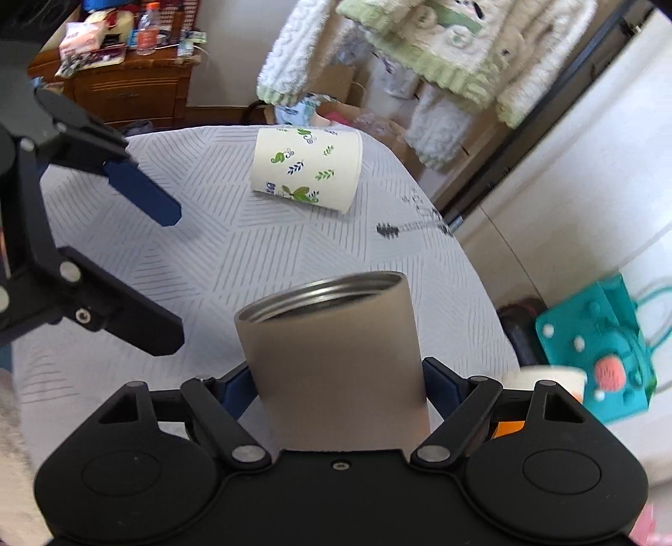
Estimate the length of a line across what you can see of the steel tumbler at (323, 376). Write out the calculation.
True size: about 6.2 cm
Endpoints: (256, 388), (422, 359)
Size in the image = sqrt((422 - 256)^2 + (388 - 359)^2) = 169 px
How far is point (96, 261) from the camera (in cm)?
16.6
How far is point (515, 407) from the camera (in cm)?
8.1
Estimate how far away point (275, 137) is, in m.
0.21
